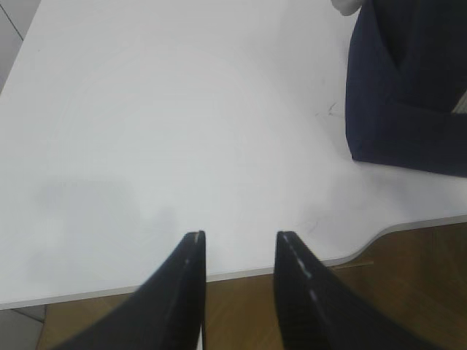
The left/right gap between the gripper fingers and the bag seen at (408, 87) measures thirteen centimetres to the right.
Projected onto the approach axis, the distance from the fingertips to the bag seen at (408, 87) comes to nineteen centimetres.
